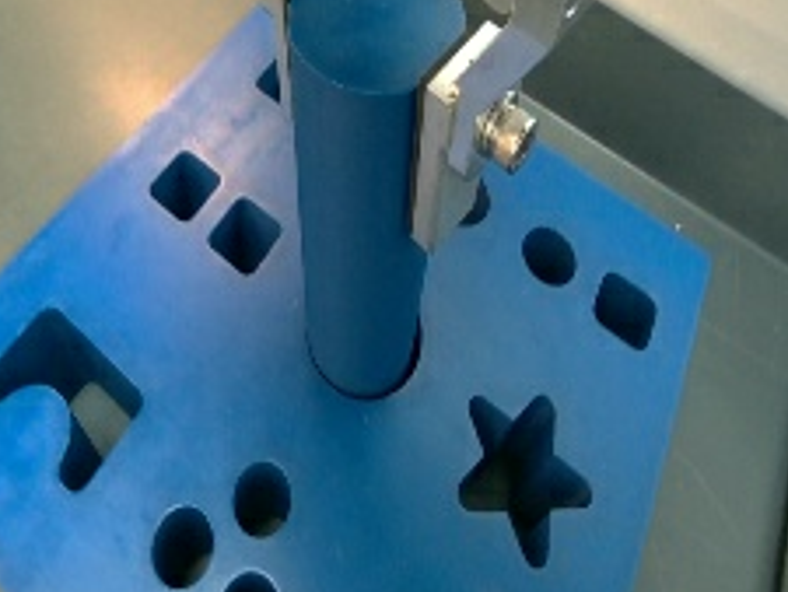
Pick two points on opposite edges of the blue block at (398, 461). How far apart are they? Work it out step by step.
Physical span ≈ 23.2 cm
Opposite edges: (0, 275), (631, 571)
Span in pixels = √((631 - 0)² + (571 - 275)²) = 697 px
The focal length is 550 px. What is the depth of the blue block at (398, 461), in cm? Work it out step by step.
Depth = focal length · physical span / span in pixels = 550 · 23.2 / 697 = 18.3 cm
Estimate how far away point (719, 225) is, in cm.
30.1
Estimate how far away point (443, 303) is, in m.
0.21
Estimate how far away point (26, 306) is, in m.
0.20
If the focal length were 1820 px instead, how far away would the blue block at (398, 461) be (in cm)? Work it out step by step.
Depth = focal length · physical span / span in pixels = 1820 · 23.2 / 697 = 60.6 cm
